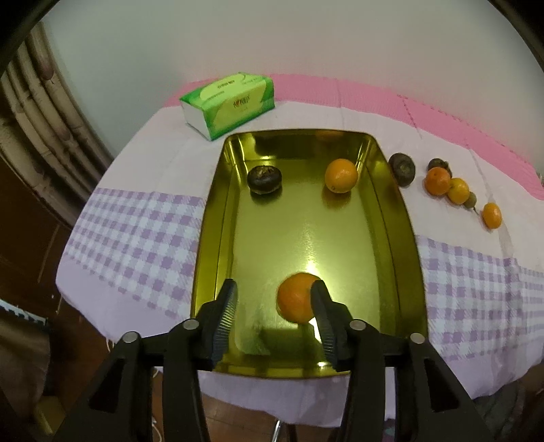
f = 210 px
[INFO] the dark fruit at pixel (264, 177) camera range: 220 millimeters.
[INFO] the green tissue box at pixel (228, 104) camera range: 264 millimeters.
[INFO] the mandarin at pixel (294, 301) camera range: 150 millimeters.
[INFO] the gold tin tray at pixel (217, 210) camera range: 197 millimeters.
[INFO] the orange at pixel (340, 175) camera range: 204 millimeters.
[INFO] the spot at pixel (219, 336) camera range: 75 millimeters.
